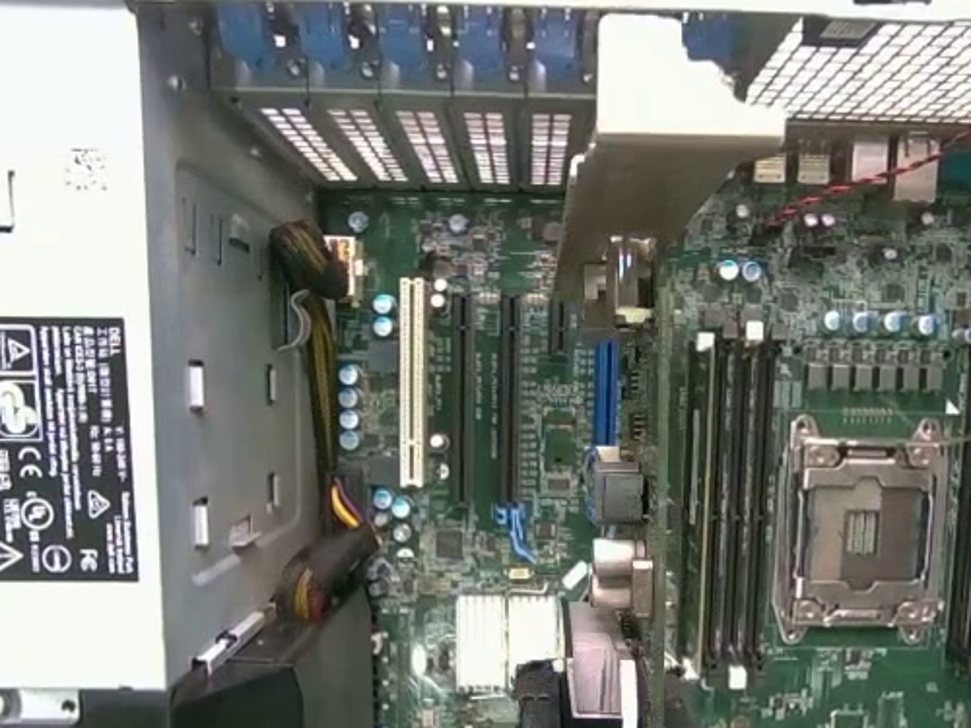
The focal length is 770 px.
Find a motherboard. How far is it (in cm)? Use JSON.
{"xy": [861, 344], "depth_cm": 33.1}
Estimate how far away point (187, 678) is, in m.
0.202
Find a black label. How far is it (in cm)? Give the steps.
Location: (33, 408)
Edges: (36, 319), (36, 579)
Span in the image = 579 − 319 = 260 px
Real span ≈ 6.4 cm
Depth = focal length × real span / span in the image = 770 × 6.4 / 260 = 19.0 cm
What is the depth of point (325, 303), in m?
0.306
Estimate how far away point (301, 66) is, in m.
0.209
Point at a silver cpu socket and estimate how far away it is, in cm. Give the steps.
Location: (861, 501)
Edges: (857, 628), (863, 440)
Span in the image = √((863 − 857)² + (628 − 440)²) = 188 px
Real span ≈ 8.4 cm
Depth = focal length × real span / span in the image = 770 × 8.4 / 188 = 34.4 cm
